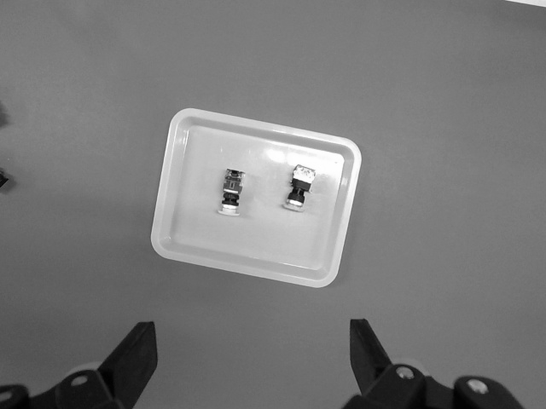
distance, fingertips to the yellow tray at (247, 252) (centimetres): 44
